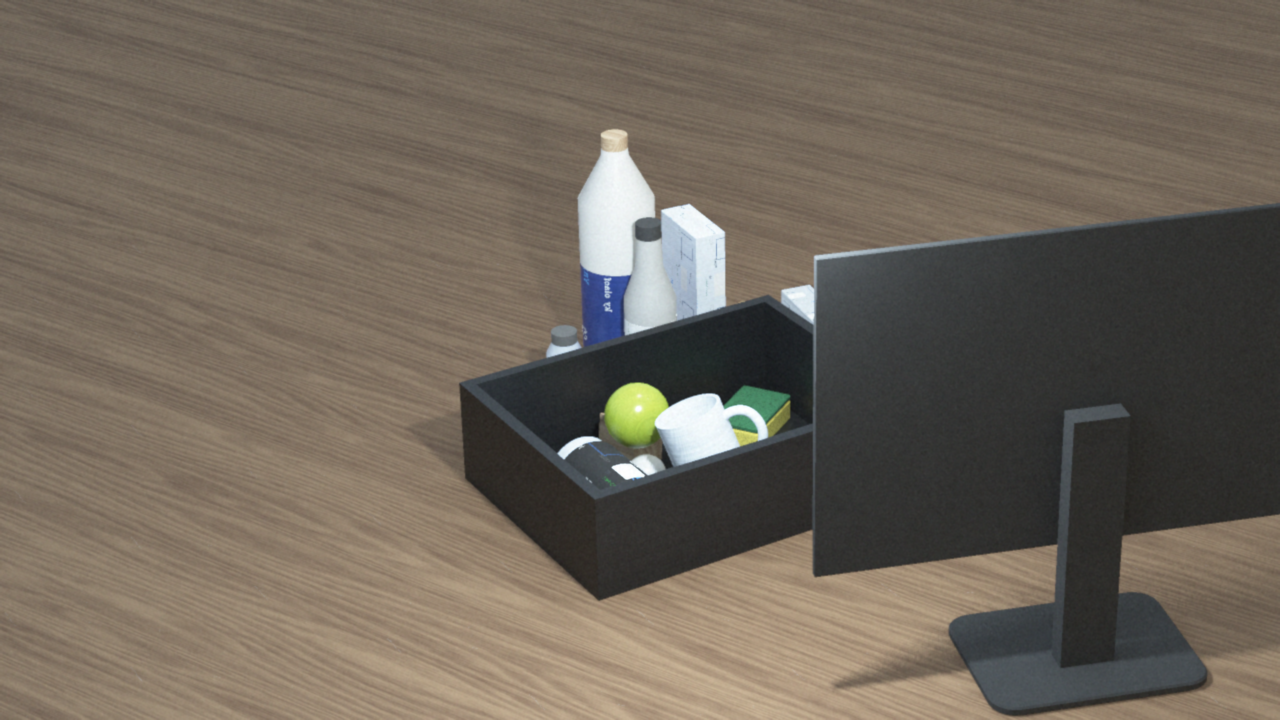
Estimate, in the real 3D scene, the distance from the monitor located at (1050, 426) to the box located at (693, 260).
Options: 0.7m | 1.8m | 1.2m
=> 0.7m
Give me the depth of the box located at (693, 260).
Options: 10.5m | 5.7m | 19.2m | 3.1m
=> 3.1m
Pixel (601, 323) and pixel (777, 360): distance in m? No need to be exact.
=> 0.2m
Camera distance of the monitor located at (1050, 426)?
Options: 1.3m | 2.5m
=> 2.5m
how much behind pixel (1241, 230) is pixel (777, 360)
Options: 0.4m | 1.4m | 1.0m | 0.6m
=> 0.6m
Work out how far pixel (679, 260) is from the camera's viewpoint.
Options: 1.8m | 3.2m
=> 3.2m
